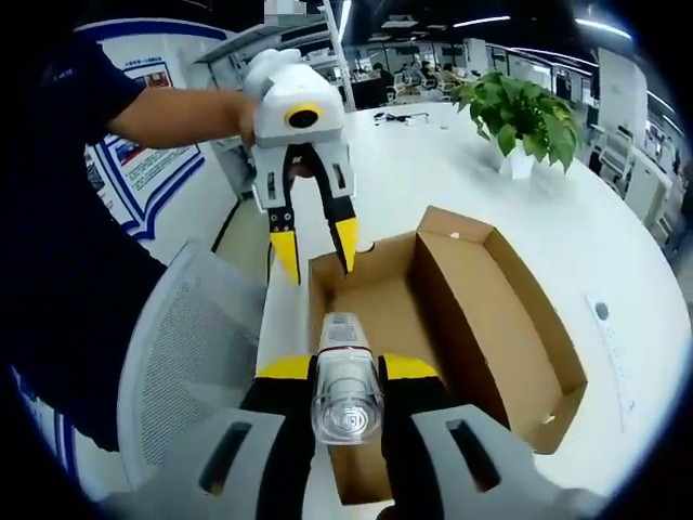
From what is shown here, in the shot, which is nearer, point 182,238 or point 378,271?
point 378,271

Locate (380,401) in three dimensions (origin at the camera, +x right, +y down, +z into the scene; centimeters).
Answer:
(1.2, 5.3, 7.1)

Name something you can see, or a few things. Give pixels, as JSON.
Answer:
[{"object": "clear plastic bottle", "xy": [348, 379]}, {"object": "white counter", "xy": [564, 226]}]

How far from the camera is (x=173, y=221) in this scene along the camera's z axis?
4.366 ft

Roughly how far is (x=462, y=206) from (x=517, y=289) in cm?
24.0

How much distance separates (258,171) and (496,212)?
18.36 inches

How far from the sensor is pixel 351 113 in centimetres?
136.2

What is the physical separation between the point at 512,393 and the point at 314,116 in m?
0.29

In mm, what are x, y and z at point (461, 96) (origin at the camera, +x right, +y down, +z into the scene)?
(301, -417, 434)

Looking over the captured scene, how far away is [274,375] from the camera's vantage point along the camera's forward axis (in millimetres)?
84

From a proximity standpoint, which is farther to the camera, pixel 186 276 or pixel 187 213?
pixel 187 213

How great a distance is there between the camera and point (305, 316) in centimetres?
34.3

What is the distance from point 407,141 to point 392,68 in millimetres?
5290

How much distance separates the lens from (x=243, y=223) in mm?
2068

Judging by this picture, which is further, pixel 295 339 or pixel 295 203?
pixel 295 203

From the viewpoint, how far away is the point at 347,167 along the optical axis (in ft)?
0.66

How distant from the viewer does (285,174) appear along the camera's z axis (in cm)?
19.2

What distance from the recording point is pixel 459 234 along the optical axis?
0.32 m
